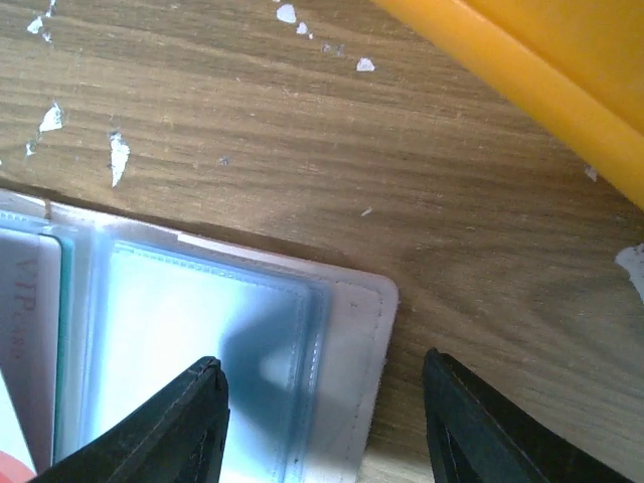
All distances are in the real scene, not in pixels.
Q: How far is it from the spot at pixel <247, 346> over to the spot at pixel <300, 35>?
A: approximately 7.7 cm
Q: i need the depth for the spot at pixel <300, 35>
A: approximately 9.5 cm
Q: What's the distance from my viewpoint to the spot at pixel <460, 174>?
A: approximately 9.0 cm
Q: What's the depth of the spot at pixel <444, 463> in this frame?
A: approximately 8.4 cm
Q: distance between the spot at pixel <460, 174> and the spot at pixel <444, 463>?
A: approximately 6.4 cm
